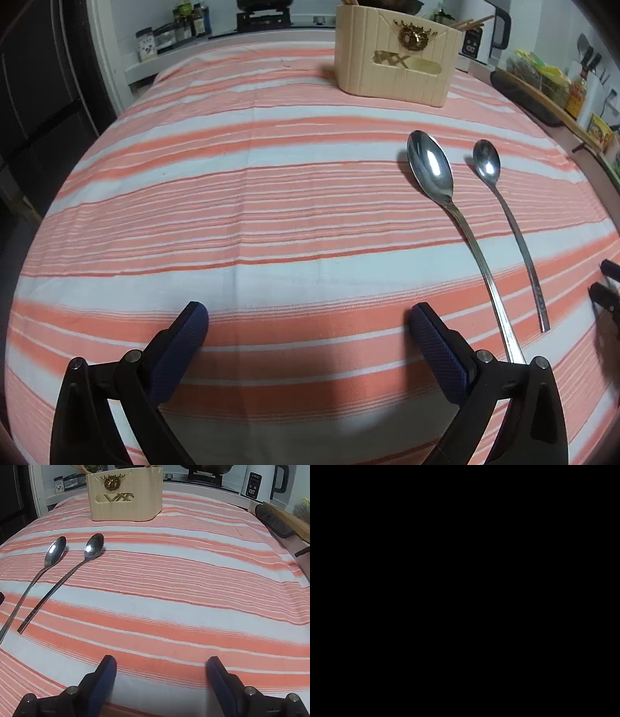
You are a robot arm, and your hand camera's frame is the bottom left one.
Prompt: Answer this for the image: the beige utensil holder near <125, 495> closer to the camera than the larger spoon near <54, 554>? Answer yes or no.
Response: No

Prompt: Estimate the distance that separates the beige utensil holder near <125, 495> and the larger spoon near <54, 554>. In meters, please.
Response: Approx. 0.188 meters

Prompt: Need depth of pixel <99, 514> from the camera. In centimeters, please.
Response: Approx. 34.5 centimeters

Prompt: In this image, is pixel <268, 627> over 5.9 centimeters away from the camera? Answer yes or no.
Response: Yes

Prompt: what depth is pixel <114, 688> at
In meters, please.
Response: Approx. 0.101 meters

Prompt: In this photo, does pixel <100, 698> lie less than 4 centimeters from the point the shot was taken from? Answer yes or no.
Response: No

